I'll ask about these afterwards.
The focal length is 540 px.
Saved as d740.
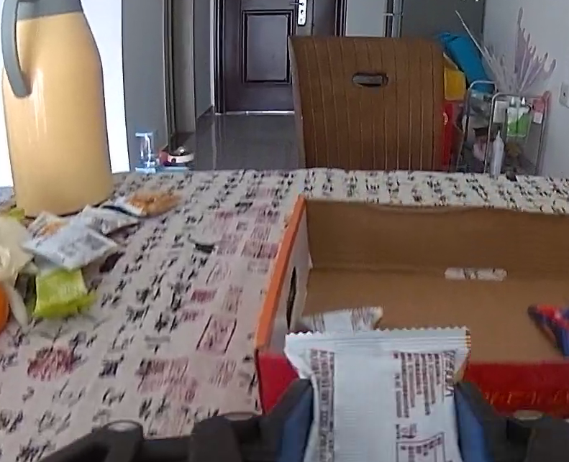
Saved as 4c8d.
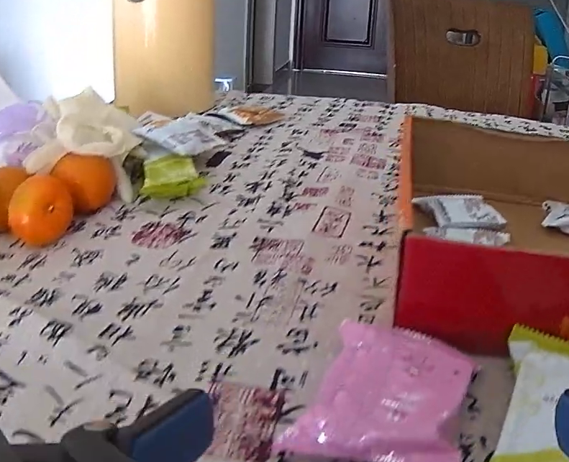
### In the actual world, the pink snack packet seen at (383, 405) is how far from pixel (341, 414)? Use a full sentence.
The direct distance between the pink snack packet seen at (383, 405) and pixel (341, 414) works out to 1.9 centimetres.

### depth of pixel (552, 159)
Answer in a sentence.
The distance from the camera to pixel (552, 159) comes out to 42.3 centimetres.

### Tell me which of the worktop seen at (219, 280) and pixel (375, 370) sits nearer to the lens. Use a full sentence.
Of pixel (375, 370) and the worktop seen at (219, 280), the one nearer the lens is pixel (375, 370).

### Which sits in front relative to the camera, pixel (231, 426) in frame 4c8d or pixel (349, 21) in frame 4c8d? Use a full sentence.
Of pixel (231, 426) in frame 4c8d and pixel (349, 21) in frame 4c8d, the one in front from the camera's view is pixel (231, 426) in frame 4c8d.

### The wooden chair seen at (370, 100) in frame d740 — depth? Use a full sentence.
The photo places the wooden chair seen at (370, 100) in frame d740 at a depth of 125.2 centimetres.

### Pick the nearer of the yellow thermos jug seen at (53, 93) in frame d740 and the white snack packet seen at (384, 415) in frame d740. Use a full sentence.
When the yellow thermos jug seen at (53, 93) in frame d740 and the white snack packet seen at (384, 415) in frame d740 are compared by distance to the camera, the closer is the white snack packet.

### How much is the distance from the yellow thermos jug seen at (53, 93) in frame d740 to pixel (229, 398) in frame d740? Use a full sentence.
As the crow flies, the yellow thermos jug seen at (53, 93) in frame d740 to pixel (229, 398) in frame d740 is 44.7 centimetres.

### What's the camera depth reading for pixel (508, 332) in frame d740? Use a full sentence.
The distance from the camera to pixel (508, 332) in frame d740 comes out to 38.1 centimetres.

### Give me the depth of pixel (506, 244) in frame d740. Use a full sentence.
From where the picture was taken, pixel (506, 244) in frame d740 is about 44.4 centimetres away.

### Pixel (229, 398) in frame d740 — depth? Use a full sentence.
Pixel (229, 398) in frame d740 is at a depth of 33.4 centimetres.

